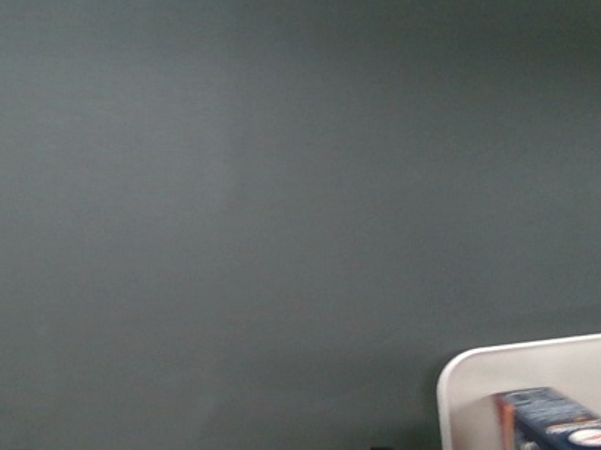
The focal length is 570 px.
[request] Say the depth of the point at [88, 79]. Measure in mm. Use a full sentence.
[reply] The distance between the lens and the point at [88, 79] is 446 millimeters.
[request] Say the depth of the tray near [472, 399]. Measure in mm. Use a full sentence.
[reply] The distance between the lens and the tray near [472, 399] is 456 millimeters.
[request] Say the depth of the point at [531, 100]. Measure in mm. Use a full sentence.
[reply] The distance between the lens and the point at [531, 100] is 466 millimeters.
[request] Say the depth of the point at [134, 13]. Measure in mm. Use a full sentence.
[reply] The distance between the lens and the point at [134, 13] is 449 millimeters.
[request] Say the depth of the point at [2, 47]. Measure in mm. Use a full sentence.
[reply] The distance between the lens and the point at [2, 47] is 442 millimeters.
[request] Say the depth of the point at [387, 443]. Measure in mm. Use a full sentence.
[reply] The distance between the lens and the point at [387, 443] is 455 millimeters.
